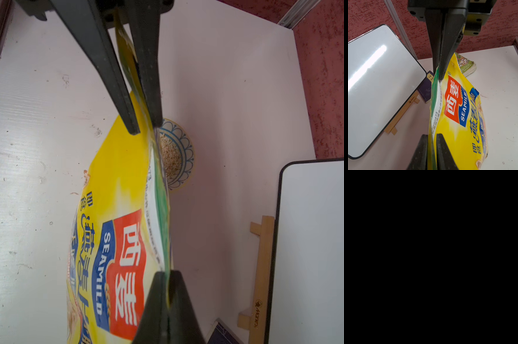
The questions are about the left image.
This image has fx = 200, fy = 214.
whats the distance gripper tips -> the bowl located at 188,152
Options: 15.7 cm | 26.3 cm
26.3 cm
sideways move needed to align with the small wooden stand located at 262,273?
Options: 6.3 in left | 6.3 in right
6.3 in right
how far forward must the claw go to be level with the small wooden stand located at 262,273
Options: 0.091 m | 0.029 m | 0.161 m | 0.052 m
0.161 m
